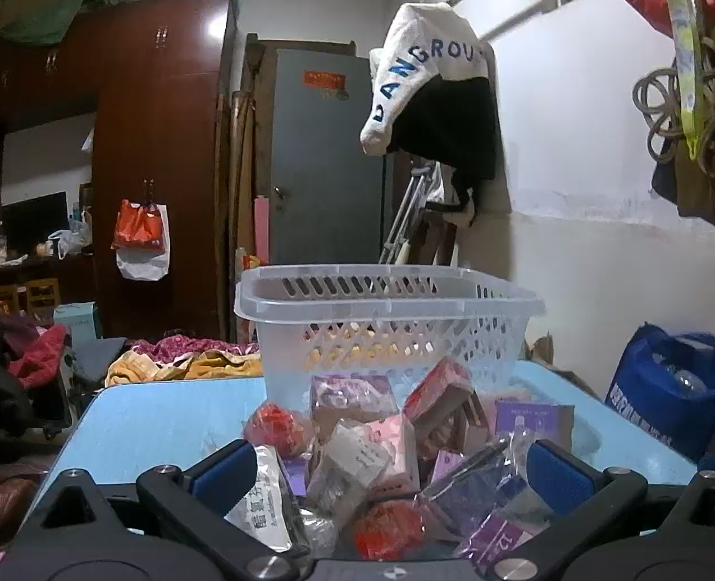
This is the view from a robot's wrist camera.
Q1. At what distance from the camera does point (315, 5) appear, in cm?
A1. The estimated depth of point (315, 5) from the camera is 261.4 cm.

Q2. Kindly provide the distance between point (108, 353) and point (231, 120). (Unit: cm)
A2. The distance from point (108, 353) to point (231, 120) is 184.1 cm.

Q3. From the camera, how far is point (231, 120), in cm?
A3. The camera sees point (231, 120) at a depth of 252.6 cm.

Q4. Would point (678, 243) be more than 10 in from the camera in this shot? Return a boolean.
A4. True

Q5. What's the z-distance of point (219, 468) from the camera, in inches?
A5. From where the picture was taken, point (219, 468) is about 4.3 in away.

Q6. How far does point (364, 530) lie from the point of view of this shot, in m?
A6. The z-distance from the camera to point (364, 530) is 0.210 m.

